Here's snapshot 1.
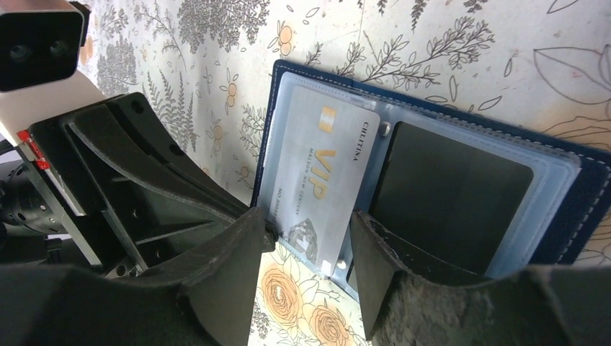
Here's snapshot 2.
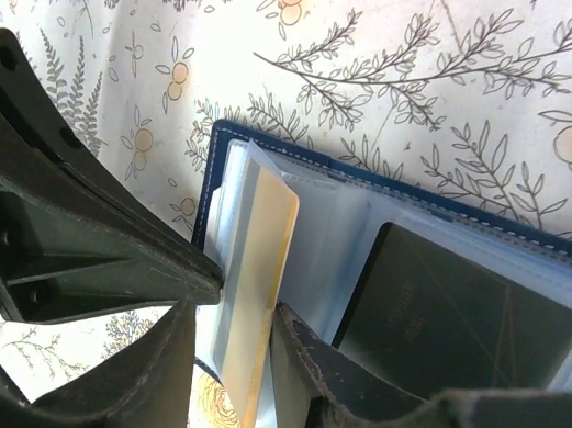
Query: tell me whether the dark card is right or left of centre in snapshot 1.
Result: right
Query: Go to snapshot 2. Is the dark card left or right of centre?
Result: right
